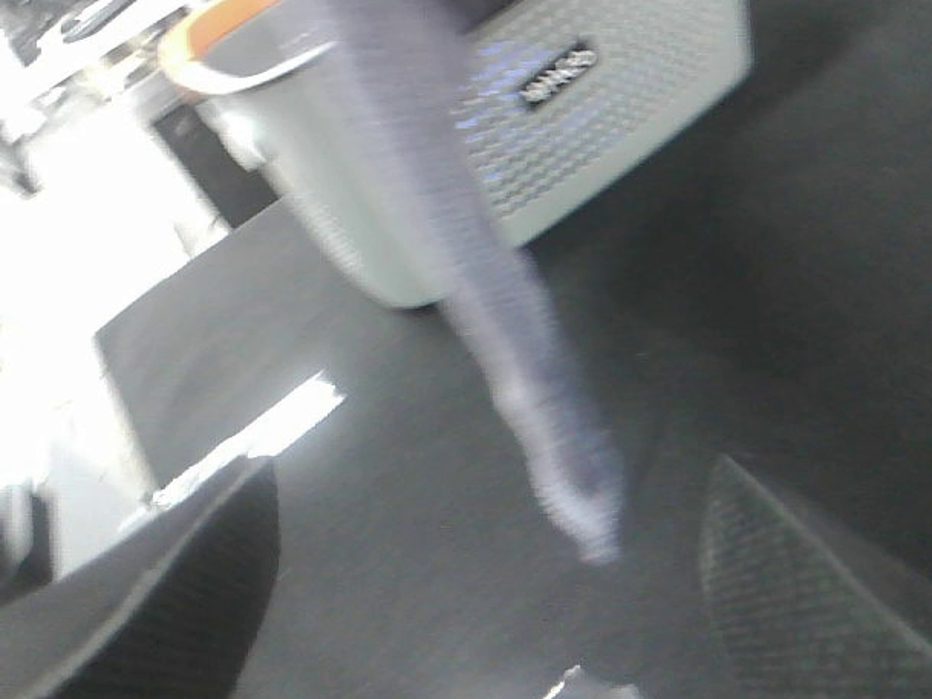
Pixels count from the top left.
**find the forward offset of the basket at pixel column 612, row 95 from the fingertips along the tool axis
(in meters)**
0.386 m

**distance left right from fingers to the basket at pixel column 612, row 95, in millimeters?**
84 mm right

